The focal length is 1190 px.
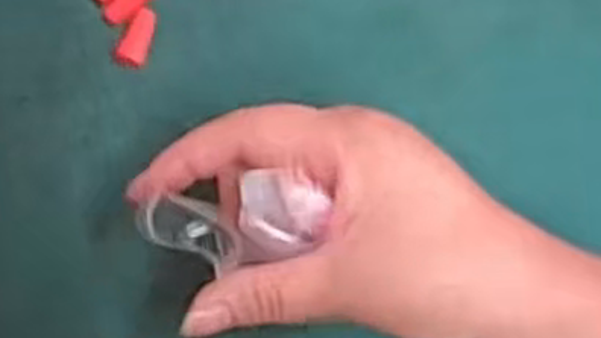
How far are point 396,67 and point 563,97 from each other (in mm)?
63

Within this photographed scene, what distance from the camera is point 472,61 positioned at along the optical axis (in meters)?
0.458

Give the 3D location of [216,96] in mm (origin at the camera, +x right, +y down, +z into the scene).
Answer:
(-33, -28, 463)

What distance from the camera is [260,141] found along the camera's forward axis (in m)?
0.377

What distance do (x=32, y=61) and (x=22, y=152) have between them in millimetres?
37

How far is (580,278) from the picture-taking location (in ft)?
1.256

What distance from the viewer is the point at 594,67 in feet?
1.489

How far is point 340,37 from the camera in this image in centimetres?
46.1

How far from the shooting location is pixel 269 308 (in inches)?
14.45

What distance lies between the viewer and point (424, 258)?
1.212ft

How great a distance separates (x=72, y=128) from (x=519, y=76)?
174 millimetres

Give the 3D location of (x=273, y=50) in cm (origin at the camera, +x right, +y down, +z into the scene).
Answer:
(-1.0, -4.6, 46.2)

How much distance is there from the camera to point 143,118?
0.466 meters

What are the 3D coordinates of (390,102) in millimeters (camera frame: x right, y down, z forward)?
(34, -25, 459)

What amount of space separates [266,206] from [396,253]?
43 millimetres

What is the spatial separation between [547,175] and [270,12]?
12.2cm

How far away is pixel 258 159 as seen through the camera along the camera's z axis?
14.82 inches

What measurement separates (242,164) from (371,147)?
0.135 ft
